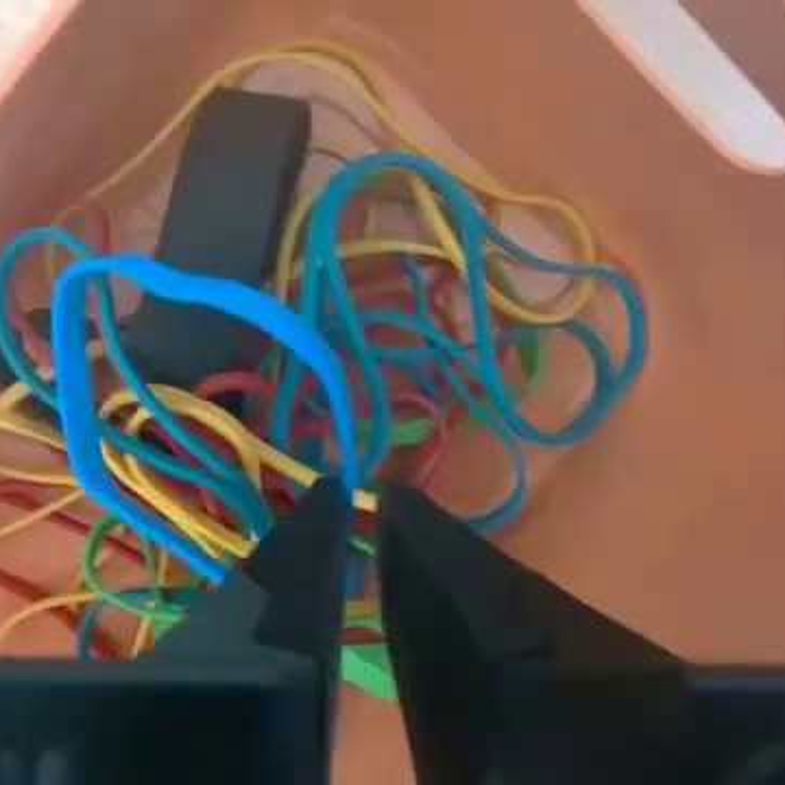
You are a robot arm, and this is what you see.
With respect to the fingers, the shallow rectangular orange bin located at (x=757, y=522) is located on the right.
